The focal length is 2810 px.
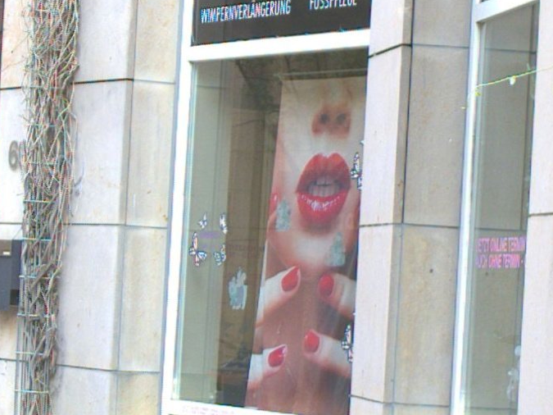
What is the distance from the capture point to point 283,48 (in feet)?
45.6

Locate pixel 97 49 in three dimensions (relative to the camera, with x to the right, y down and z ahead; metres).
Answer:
(-0.95, -0.83, 14.83)

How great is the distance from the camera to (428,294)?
1175 cm

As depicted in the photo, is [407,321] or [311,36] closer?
[407,321]

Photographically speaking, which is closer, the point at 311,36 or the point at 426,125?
the point at 426,125

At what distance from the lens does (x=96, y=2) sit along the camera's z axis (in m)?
14.8

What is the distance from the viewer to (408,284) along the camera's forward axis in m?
11.8

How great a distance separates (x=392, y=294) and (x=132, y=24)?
10.1ft

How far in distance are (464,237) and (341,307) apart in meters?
1.83

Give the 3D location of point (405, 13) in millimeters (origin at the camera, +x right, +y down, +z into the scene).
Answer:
(552, -829, 12201)

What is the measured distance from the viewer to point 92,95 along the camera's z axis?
14.8 m

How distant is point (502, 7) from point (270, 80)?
478cm

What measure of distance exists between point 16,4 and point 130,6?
280 cm

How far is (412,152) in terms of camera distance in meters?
11.9

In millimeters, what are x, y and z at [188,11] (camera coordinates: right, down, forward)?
(-456, -1000, 14513)

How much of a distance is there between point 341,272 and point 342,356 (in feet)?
1.49

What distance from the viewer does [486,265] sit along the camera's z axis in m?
11.6

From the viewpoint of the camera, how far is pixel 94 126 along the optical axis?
14.9 metres

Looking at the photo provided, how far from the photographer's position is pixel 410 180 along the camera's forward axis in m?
11.8

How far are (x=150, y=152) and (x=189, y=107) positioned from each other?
0.32 m

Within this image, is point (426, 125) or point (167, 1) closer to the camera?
point (426, 125)
